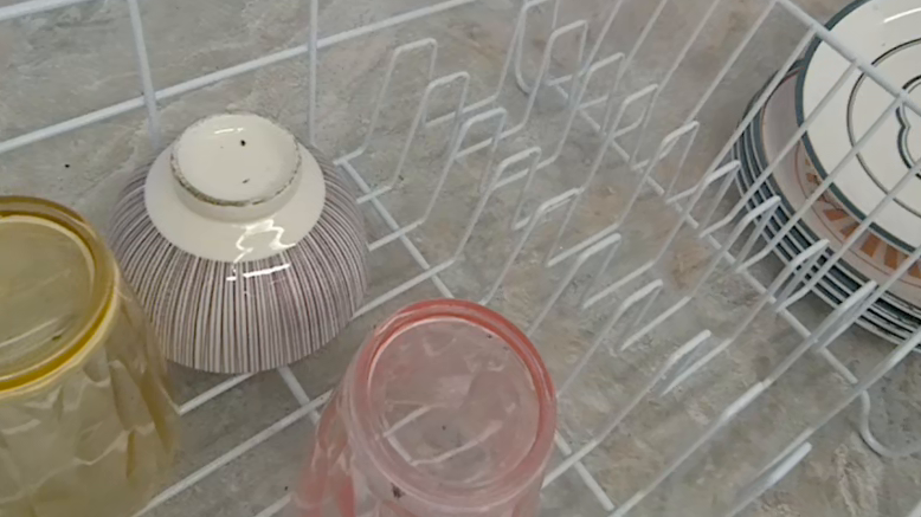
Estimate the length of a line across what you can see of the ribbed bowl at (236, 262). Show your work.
True size: about 9.6 cm
Edge pixels: (182, 130), (304, 357)
Size in the image = sqrt((304 - 182)^2 + (357 - 130)^2) = 258 px
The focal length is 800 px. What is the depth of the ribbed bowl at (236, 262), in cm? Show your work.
Distance = focal length * true size / size in the image = 800 * 9.6 / 258 = 29.8 cm
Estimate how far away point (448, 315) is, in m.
0.247
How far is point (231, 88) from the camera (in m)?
0.450
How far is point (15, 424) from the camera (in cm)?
21.9
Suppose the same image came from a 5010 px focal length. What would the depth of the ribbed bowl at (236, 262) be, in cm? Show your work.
Distance = focal length * true size / size in the image = 5010 * 9.6 / 258 = 186.4 cm
